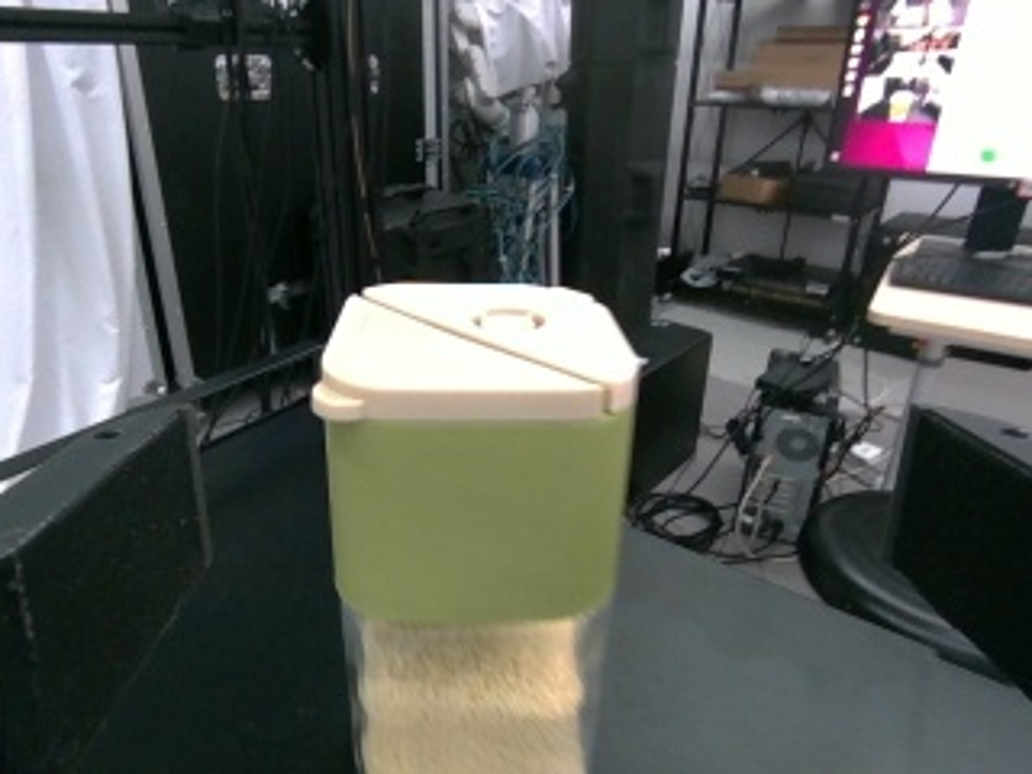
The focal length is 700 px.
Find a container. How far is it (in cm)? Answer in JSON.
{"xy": [478, 385], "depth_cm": 12.0}
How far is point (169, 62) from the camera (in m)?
1.648
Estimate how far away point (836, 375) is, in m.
1.534
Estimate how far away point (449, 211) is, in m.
1.946
